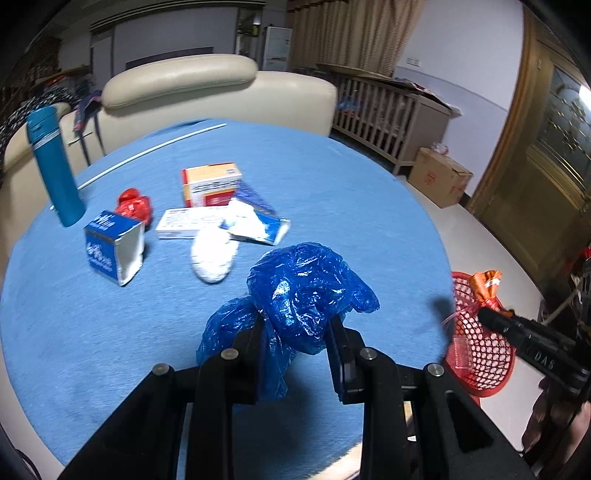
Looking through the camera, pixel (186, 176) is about 27.9 cm away.
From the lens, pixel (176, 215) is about 27.1 cm away.
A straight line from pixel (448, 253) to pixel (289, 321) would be 157.4 cm long.
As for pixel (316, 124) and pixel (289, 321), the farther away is pixel (316, 124).
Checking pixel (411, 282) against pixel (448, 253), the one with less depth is pixel (411, 282).
